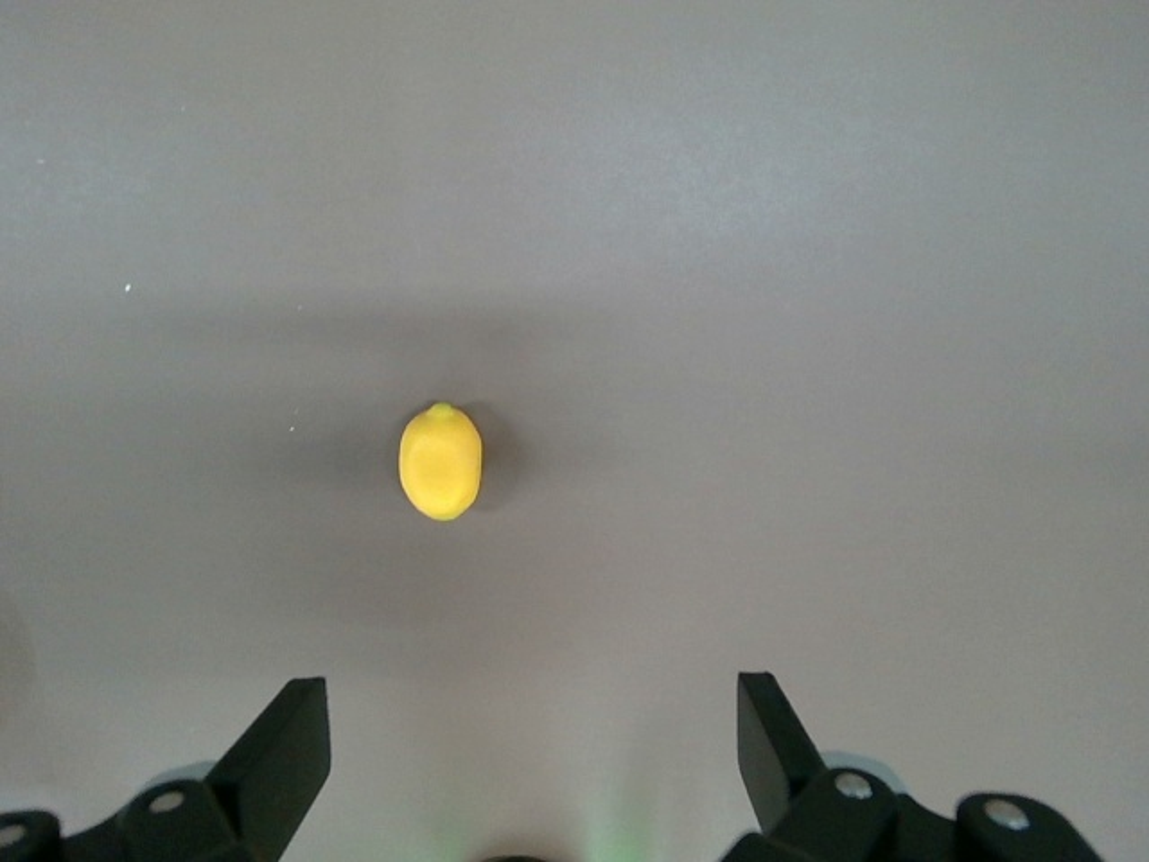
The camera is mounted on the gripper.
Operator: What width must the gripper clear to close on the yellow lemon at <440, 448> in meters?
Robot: 0.059 meters
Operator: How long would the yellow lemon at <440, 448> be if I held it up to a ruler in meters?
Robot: 0.088 meters
